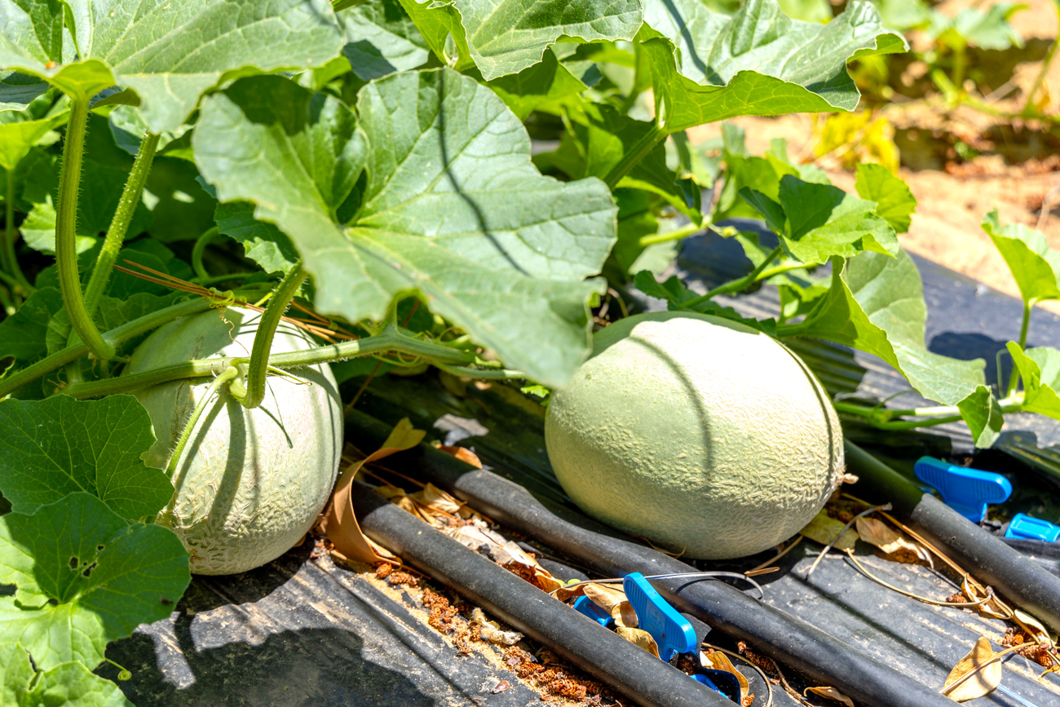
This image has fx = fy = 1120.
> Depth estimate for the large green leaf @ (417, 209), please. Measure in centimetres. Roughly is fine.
51
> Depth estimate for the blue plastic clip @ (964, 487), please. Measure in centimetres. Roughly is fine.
73
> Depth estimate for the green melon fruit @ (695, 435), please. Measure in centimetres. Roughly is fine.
63
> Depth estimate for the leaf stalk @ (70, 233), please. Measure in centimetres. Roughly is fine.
55
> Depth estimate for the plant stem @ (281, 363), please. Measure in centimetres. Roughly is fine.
59
